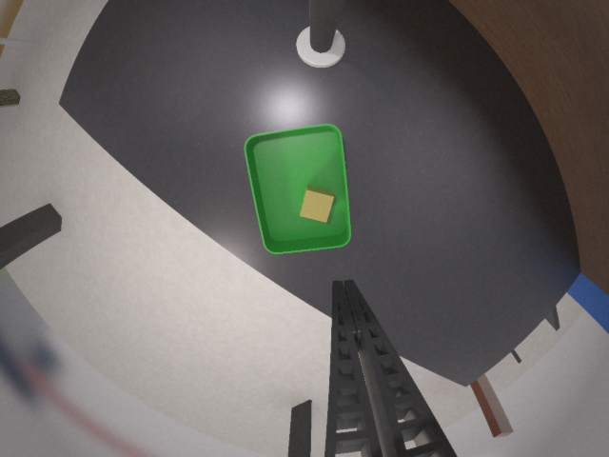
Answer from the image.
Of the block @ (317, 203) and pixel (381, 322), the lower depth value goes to the block @ (317, 203).
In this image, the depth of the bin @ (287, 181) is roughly 46.1 cm.
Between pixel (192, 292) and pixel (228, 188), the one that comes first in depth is pixel (228, 188).
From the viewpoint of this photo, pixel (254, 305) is 151.7 cm away.
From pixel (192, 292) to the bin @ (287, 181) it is 140.0 cm.
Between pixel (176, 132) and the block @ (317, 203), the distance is 33.4 cm.
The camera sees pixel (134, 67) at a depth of 36.3 cm.
